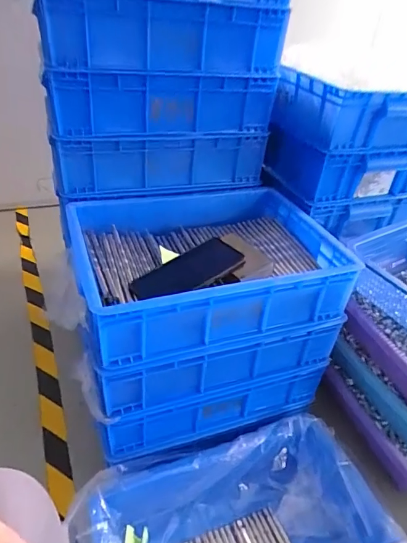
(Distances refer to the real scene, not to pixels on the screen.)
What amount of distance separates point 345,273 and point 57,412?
661mm

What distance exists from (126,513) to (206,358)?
0.283 meters

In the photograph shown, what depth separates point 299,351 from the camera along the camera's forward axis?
2.243ft

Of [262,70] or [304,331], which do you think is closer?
[304,331]

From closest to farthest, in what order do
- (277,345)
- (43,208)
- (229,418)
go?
(277,345), (229,418), (43,208)

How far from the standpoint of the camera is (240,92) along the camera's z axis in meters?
0.736

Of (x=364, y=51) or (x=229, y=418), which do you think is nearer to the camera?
(x=229, y=418)

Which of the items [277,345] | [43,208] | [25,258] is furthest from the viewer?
[43,208]

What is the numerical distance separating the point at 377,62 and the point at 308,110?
1.621 feet

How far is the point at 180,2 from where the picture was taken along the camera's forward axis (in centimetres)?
59.6

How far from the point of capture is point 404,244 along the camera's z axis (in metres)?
0.807

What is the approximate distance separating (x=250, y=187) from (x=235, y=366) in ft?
1.284

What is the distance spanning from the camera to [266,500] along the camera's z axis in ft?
2.371

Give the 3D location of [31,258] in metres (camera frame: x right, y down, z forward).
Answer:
(-0.553, -0.043, 1.305)

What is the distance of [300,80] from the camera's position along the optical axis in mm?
771

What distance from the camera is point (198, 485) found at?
26.18 inches

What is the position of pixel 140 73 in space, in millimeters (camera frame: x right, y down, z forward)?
(-101, -320, 655)

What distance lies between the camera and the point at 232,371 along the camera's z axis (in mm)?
642

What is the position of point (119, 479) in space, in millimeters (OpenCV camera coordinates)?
(-129, 320, 625)

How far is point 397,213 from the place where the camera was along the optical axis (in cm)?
87.9

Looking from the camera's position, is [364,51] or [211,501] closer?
[211,501]

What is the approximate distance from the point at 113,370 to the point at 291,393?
36.9cm

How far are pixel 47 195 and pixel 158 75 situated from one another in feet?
3.291
